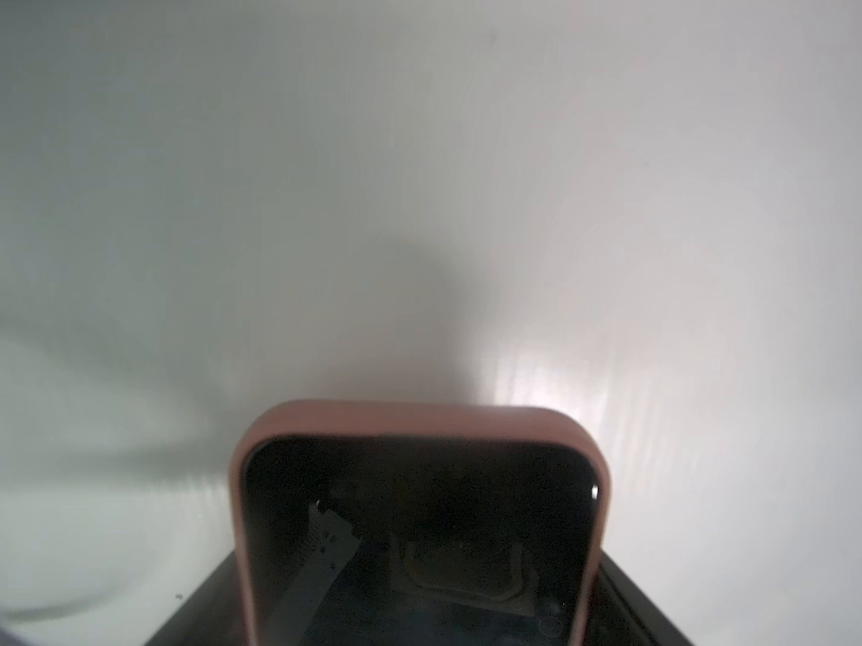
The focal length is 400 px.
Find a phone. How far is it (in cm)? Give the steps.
Position in the image: (420, 520)
Edges: (235, 547), (599, 547)
Size in the image = 599 − 235 = 364 px
Real size ≈ 6.9 cm
Distance = focal length × real size ÷ size in the image = 400 × 6.9 ÷ 364 = 7.6 cm
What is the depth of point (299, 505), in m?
0.07
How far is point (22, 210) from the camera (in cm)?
7.7
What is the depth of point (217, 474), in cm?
10.6
